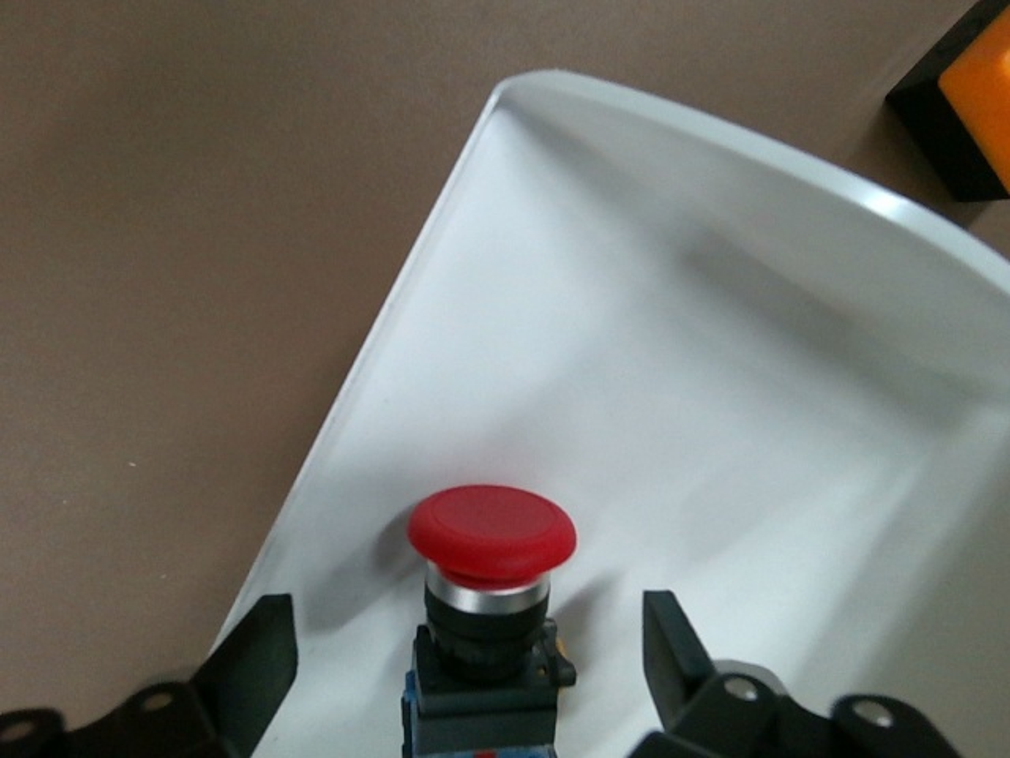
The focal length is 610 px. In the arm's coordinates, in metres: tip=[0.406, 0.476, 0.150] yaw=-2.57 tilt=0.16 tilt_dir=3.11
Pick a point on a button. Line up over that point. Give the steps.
Button: at (491, 608)
Spot straight below the gripper: (468, 603)
Error right in the picture ~ 0.005 m
Error up in the picture ~ 0.013 m
Picture right, in the arm's axes = (cos(yaw), sin(yaw)) = (cos(-2.57), sin(-2.57)) = (-0.841, -0.541)
Picture up, in the arm's axes = (-sin(yaw), cos(yaw)) = (0.541, -0.841)
Move = error right * picture right + error up * picture up = 0.005 * (-0.841, -0.541) + 0.013 * (0.541, -0.841) = (0.003, -0.014) m
Target = tip + move = (0.406, 0.476) + (0.003, -0.014) = (0.409, 0.462) m
Distance to move = sqrt(0.003**2 + (-0.014)**2) = 0.014 m
Already lined up (within 0.02 m)? 0.014 < 0.02, so yes
